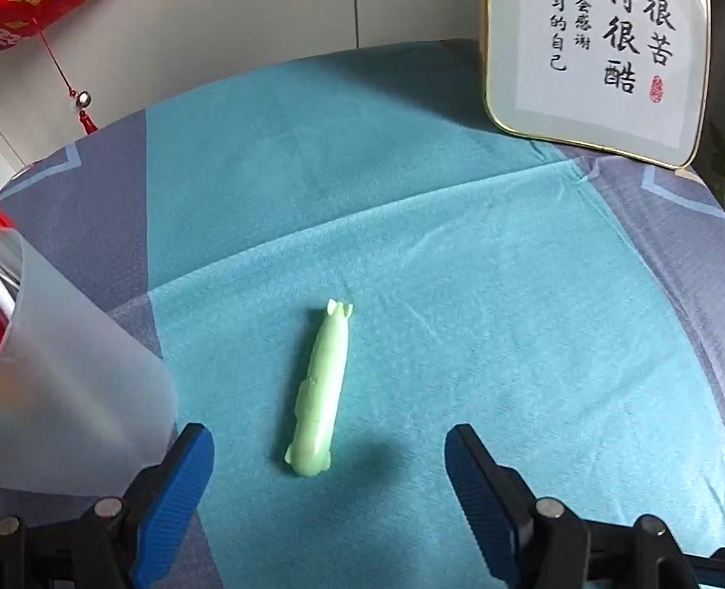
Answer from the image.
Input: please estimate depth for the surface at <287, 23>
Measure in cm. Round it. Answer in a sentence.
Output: I'd estimate 40 centimetres.
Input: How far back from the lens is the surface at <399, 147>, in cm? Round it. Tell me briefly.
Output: Depth: 21 centimetres.
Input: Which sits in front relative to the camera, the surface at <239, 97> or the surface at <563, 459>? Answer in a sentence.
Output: The surface at <563, 459> is nearer the lens.
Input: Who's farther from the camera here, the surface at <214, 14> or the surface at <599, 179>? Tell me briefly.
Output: Looks like the surface at <214, 14>.
